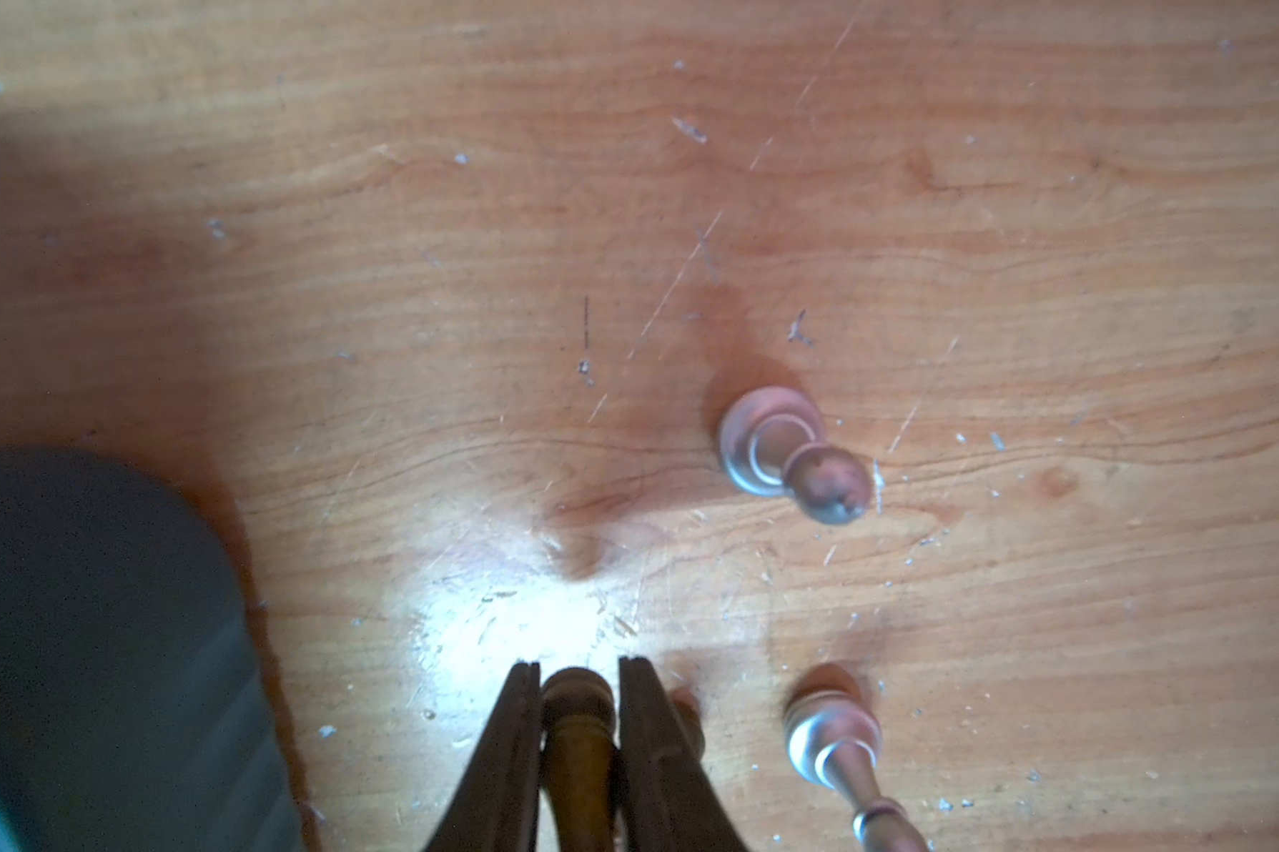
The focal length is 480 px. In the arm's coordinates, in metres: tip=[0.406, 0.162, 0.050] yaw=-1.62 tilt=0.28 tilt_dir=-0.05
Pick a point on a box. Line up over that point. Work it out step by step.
Box: at (57, 625)
Going straight down, the gripper lands at: (584, 686)
Error right in the image: about -0.088 m
Error up in the image: about 0.019 m
Image right, in the arm's axes = (cos(yaw), sin(yaw)) = (cos(-1.62), sin(-1.62)) = (-0.049, -0.999)
Image up, in the arm's axes = (-sin(yaw), cos(yaw)) = (0.999, -0.049)
Move = error right * image right + error up * image up = -0.088 * (-0.049, -0.999) + 0.019 * (0.999, -0.049) = (0.023, 0.087) m
Goal = tip + move = (0.406, 0.162) + (0.023, 0.087) = (0.429, 0.249) m
Distance to move = sqrt(0.023^2 + 0.087^2) = 0.090 m
Lined up before the move (within 0.02 m)? 0.090 >= 0.02, so no
